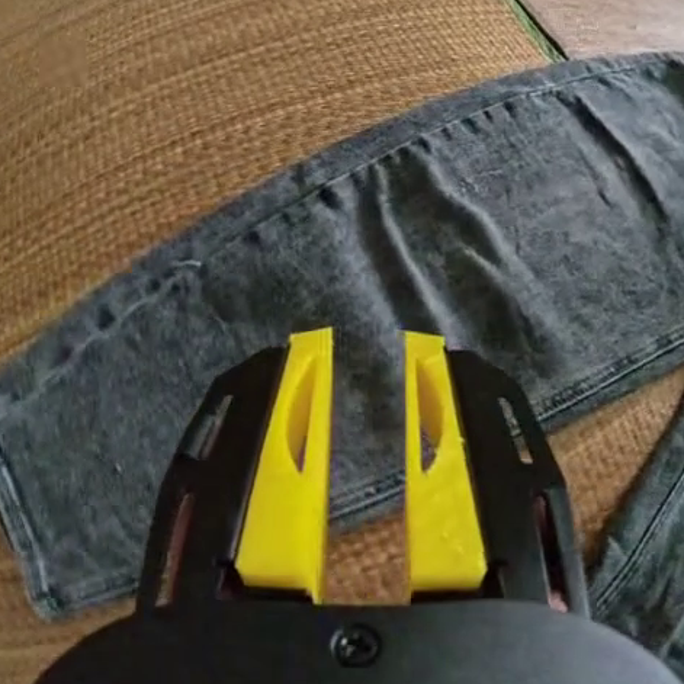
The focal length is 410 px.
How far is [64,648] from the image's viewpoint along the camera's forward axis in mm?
262

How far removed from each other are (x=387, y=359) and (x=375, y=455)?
2.91 inches

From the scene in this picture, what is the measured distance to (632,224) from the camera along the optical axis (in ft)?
1.177

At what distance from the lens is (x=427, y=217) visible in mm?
341

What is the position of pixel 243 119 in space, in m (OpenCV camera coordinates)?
(-0.101, -0.220, 0.370)

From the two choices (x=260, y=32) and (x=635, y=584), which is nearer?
(x=635, y=584)

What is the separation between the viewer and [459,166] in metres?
0.353

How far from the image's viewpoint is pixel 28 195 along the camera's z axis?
0.349 m

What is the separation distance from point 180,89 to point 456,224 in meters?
0.328

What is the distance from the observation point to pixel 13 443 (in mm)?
297

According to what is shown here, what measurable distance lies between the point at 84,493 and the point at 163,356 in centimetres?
13.6

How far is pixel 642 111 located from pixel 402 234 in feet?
1.337

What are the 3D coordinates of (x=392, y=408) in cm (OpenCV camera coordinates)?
(3.8, 5.1, 30.8)

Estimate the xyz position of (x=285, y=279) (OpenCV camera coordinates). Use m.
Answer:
(-0.046, -0.050, 0.326)

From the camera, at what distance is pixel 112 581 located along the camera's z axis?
0.279 metres

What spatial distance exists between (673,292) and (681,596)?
1.060 ft

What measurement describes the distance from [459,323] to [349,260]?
0.103 meters

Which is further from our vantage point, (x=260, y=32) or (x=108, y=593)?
(x=260, y=32)

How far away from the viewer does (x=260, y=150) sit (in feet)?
1.183

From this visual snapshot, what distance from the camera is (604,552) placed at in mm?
292
